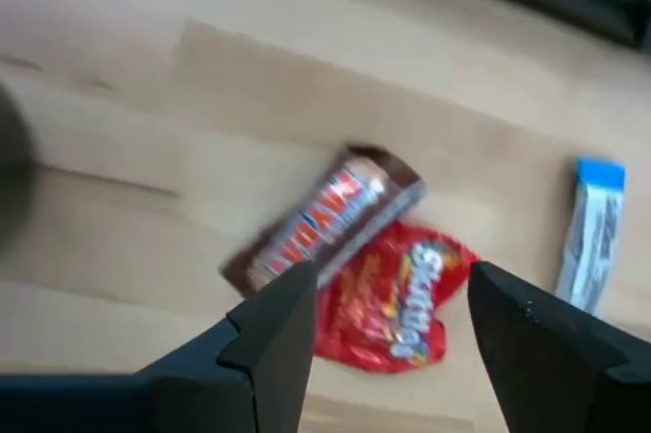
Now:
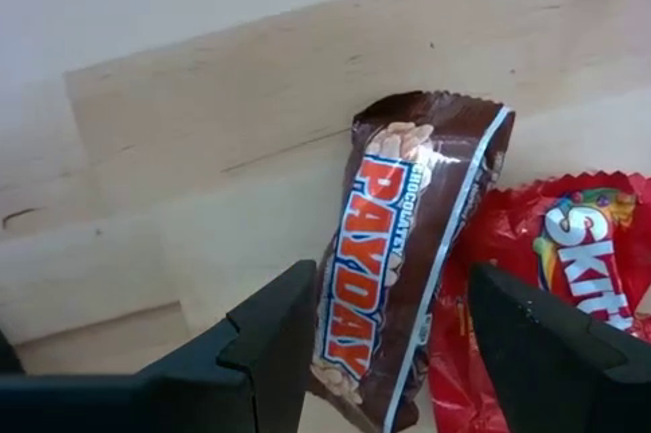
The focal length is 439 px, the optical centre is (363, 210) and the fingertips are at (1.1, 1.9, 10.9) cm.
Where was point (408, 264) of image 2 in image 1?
[344, 238]
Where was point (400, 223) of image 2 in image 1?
[348, 214]
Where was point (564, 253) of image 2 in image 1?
[415, 269]
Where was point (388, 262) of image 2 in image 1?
[332, 231]
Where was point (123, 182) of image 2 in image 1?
[183, 103]
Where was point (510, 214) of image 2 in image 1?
[398, 236]
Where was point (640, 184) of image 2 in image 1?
[465, 253]
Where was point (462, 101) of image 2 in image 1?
[403, 166]
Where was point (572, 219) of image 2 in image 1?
[426, 254]
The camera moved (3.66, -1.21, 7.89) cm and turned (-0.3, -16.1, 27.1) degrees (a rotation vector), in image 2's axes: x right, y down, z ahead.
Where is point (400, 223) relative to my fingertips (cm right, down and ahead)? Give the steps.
Match in image 1: (348, 214)
Lens distortion: small
Without the rotation = (348, 214) rotated by (0.3, 16.1, -27.1) degrees = (472, 189)
Parallax in x = 472 - 400 = 72 px
Pixels from centre = 472 - 363 = 109 px
Depth = (focal length * move right - pixels from centre * move ahead) / parallax = (439 * 3.66 - 109 * 7.89) / 72 = (1606.74 - 860.01) / 72 = 746.73 / 72 = 10.4 cm
Right of the camera = (x - centre x) * depth / focal length = (400 - 363) * 10.4 / 439 = 0.9 cm
Down from the camera = (y - centre y) * depth / focal length = (223 - 210) * 10.4 / 439 = 0.3 cm
Offset = (right, down, depth) - fingertips = (0.9, 0.3, 10.4) - (1.1, 1.9, 10.9) = (-0.2, -1.6, -0.5) cm
If I closed now, would that point be between the fingertips? maybe
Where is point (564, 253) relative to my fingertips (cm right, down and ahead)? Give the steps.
Match in image 1: (415, 269)
Lens distortion: small
Without the rotation = (415, 269) rotated by (0.3, 16.1, -27.1) degrees = (567, 208)
Parallax in y = 208 - 253 = -45 px
Pixels from centre = 208 - 210 = -2 px
Depth = (focal length * move down - pixels from centre * move ahead) / parallax = (439 * (-1.21) - (-2) * 7.89) / (-45) = (-531.19 - (-15.78)) / (-45) = -515.41 / (-45) = 11.5 cm
Right of the camera = (x - centre x) * depth / focal length = (564 - 363) * 11.5 / 439 = 5.3 cm
Down from the camera = (y - centre y) * depth / focal length = (253 - 210) * 11.5 / 439 = 1.1 cm
Offset = (right, down, depth) - fingertips = (5.3, 1.1, 11.5) - (1.1, 1.9, 10.9) = (4.2, -0.8, 0.6) cm
If I closed now, would that point be between the fingertips? maybe
